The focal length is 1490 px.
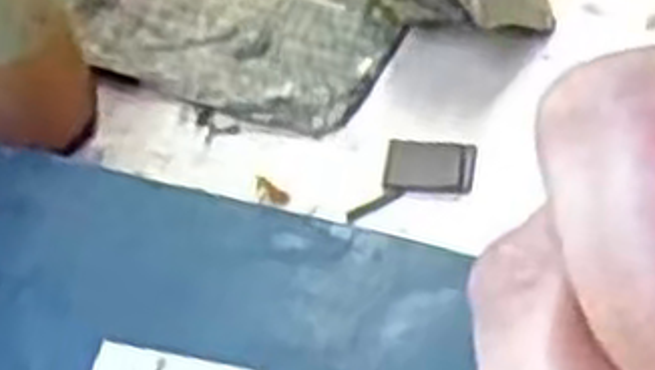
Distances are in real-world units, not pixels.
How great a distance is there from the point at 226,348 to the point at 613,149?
0.288 metres

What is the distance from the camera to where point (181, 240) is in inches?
18.30

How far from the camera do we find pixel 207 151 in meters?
0.517

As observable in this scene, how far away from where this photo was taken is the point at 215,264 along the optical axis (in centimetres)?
45.7

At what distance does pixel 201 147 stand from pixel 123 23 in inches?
2.63

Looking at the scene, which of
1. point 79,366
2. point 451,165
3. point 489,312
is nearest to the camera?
point 489,312

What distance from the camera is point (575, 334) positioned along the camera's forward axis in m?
0.166

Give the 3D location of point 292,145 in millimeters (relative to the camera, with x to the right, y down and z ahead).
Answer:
(-12, -13, 512)

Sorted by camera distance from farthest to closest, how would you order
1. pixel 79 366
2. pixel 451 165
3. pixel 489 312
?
pixel 451 165, pixel 79 366, pixel 489 312

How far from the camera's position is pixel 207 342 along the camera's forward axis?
1.443ft

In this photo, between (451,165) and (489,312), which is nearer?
(489,312)

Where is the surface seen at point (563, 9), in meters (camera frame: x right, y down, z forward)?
(0.086, -0.064, 0.538)

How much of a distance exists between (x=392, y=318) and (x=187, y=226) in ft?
0.243

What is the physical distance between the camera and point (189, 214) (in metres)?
0.473

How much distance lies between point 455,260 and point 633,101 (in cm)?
28.9

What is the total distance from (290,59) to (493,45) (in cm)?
7.3

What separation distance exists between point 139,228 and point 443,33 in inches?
5.23

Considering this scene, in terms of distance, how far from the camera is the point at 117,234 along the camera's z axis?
46.9 cm

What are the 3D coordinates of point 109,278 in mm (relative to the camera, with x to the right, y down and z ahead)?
(-66, 28, 459)

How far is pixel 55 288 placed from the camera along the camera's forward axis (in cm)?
46.1

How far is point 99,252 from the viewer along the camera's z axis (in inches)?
18.36

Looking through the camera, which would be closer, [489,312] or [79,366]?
[489,312]
